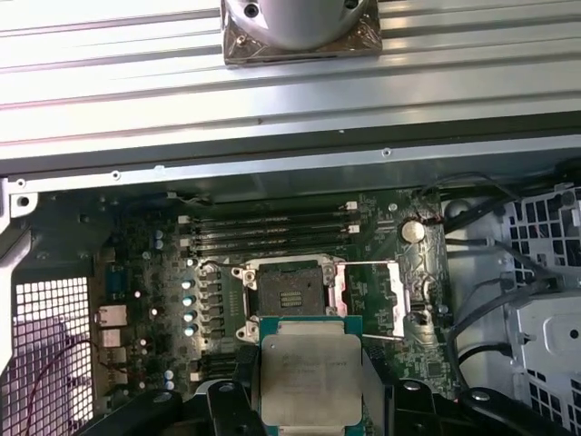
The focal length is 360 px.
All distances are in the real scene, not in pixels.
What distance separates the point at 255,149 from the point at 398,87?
0.789 ft

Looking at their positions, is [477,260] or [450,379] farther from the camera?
[477,260]

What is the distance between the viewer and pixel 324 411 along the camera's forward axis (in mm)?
152

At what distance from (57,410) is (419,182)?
32.2 centimetres

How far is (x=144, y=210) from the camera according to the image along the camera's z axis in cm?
31.8

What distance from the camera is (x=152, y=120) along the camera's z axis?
364 millimetres

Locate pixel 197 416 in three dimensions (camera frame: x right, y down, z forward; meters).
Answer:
(-0.026, 0.057, 0.104)

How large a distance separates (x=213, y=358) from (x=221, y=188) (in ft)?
0.49

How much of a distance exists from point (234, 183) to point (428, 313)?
0.20 m

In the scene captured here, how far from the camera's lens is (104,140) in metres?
0.36

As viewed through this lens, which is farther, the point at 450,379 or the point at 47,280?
the point at 450,379

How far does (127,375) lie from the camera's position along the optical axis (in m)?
0.31

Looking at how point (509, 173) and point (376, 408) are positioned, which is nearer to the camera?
point (376, 408)

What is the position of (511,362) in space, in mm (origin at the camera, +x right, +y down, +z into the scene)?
(204, 129, 326)

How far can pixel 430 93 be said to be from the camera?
14.11 inches

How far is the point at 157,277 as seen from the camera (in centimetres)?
32.6

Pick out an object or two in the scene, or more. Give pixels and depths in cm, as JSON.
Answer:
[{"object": "cpu cover", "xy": [381, 301], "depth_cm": 32.1}]

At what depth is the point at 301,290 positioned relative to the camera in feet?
1.05
